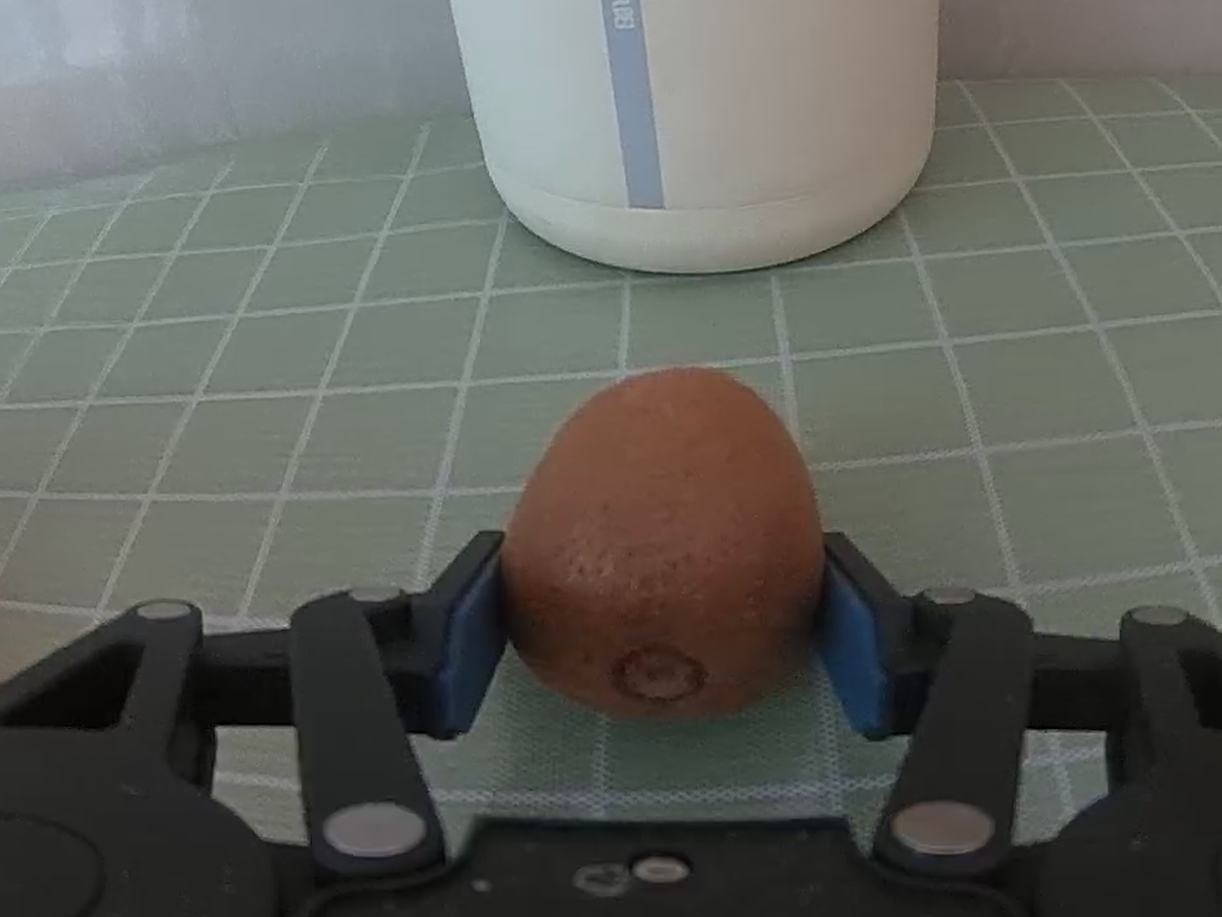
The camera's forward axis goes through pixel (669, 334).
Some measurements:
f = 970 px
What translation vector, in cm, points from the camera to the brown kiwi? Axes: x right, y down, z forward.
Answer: (0.0, 2.5, 11.0)
